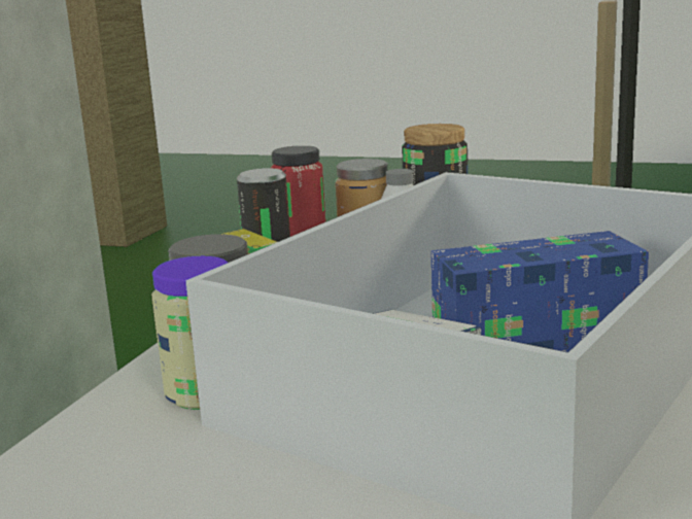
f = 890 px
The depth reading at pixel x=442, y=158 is 102.4 centimeters.
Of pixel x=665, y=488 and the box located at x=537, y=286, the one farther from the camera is the box located at x=537, y=286.
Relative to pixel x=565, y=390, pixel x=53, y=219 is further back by 73.6 centimeters.
